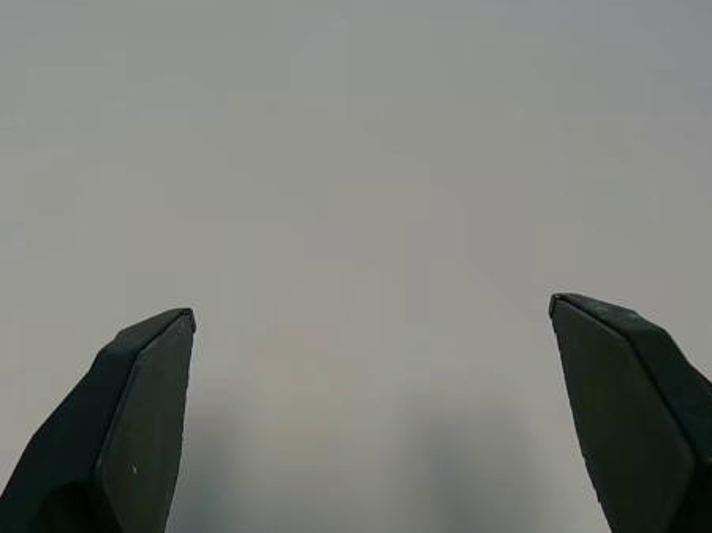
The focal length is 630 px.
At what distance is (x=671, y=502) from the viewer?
82 millimetres

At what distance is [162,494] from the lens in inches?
3.90

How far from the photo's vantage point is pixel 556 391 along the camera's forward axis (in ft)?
0.69

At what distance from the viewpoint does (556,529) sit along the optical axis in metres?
0.18

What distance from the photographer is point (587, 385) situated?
0.361 ft

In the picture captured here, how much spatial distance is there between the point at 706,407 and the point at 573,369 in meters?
0.03

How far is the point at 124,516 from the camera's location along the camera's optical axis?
82 mm

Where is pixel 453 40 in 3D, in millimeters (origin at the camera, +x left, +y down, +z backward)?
(-54, -124, -355)

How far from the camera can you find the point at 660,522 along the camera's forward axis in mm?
83

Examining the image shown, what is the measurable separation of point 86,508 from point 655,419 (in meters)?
0.08

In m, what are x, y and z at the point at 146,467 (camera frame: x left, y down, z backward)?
(0.032, 0.031, -0.093)

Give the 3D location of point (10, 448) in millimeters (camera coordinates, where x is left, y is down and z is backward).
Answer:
(100, 52, -173)

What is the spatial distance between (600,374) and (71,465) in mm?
82

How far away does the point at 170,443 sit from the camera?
106mm

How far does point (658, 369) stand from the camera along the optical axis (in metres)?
0.09
